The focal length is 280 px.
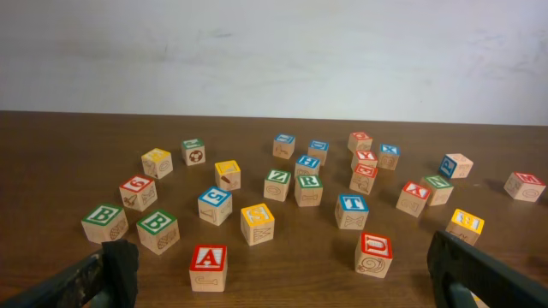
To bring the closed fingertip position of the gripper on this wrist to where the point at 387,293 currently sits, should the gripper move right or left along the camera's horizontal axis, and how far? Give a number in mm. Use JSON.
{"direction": "right", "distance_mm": 112}

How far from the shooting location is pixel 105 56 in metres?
0.54

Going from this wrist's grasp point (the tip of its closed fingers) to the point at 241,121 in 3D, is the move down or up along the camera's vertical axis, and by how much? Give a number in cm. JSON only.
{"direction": "up", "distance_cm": 10.4}

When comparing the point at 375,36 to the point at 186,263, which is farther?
the point at 375,36

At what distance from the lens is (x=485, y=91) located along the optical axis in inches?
24.91

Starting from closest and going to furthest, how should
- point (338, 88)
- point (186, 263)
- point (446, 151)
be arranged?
point (186, 263) < point (446, 151) < point (338, 88)

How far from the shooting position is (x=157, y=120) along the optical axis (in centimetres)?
58.0

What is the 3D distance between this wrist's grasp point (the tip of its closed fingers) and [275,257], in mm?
219

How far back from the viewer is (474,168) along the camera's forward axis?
48.8 cm

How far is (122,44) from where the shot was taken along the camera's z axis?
527mm

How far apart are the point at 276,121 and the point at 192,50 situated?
0.22 m

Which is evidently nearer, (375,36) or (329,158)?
(329,158)

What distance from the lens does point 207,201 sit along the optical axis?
326 millimetres

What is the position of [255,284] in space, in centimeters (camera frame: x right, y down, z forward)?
(-1.9, 12.7, 27.1)

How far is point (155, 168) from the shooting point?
0.40 m

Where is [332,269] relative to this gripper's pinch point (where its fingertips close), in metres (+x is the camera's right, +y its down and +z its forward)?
(0.062, 0.087, 0.197)

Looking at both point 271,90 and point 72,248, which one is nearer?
point 72,248

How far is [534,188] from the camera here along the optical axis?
404 millimetres

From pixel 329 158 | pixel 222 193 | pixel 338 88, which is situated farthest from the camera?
pixel 338 88

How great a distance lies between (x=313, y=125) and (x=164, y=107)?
0.32 m

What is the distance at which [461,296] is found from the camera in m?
0.08

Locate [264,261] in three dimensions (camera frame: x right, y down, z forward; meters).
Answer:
(-0.011, 0.114, 0.295)

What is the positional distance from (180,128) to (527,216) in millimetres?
586

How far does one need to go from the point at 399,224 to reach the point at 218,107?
423 mm

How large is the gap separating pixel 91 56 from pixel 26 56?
0.12 metres

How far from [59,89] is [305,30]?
1.678ft

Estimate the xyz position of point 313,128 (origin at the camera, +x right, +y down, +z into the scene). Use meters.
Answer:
(0.083, -0.055, 0.593)
